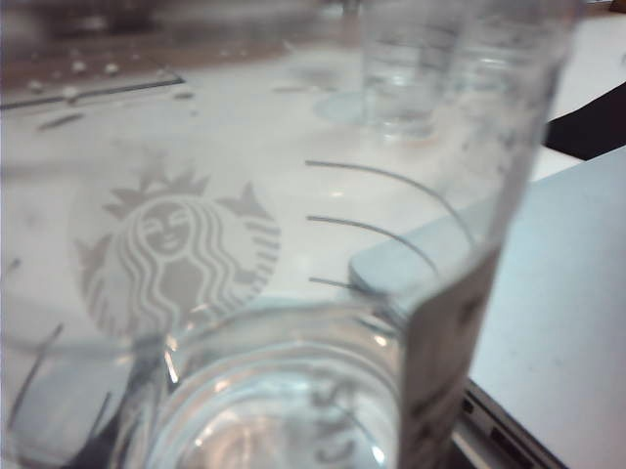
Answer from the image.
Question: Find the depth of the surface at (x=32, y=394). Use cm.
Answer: 15.0 cm.

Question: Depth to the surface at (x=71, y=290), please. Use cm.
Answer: 20.2 cm.

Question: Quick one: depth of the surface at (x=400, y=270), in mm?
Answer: 198 mm.

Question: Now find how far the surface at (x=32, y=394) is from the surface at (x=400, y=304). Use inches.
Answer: 5.3 in.

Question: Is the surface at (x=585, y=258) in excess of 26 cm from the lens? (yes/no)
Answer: No.

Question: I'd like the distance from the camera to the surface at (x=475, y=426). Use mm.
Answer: 138 mm.

